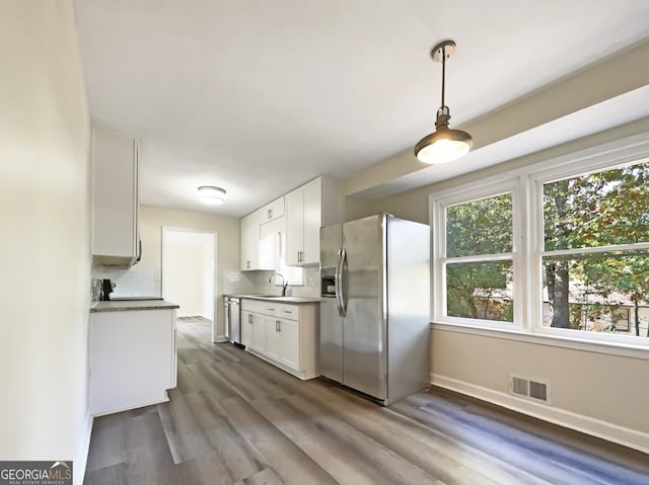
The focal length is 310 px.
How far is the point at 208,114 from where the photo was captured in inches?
98.7

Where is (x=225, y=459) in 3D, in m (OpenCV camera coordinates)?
(-0.64, 1.41, 2.03)

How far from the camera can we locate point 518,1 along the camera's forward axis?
1494mm

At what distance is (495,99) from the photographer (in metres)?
2.29

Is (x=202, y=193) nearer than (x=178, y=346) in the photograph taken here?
Yes

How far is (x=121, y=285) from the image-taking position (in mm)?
5141

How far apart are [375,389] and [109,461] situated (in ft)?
6.79

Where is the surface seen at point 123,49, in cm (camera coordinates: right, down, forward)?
(-115, -110, 179)

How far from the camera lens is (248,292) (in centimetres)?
639

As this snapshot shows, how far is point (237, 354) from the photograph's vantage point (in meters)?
4.84

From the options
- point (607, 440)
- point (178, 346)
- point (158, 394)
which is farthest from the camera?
point (178, 346)

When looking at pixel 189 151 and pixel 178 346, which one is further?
pixel 178 346

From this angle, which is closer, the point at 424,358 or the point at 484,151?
the point at 484,151

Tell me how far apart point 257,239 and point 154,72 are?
12.7ft

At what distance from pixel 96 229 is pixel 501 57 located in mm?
3275

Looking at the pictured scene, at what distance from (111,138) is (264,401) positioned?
110 inches

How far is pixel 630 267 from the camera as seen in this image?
229 cm

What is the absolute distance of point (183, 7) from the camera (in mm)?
1521

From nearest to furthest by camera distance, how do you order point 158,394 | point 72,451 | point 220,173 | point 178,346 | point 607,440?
point 72,451 < point 607,440 < point 158,394 < point 220,173 < point 178,346

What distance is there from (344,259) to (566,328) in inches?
78.8

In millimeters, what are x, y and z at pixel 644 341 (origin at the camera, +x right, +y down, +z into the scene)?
(2242, 696, 2197)

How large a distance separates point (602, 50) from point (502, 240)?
1648mm

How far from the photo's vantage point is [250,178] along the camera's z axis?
4.05 m
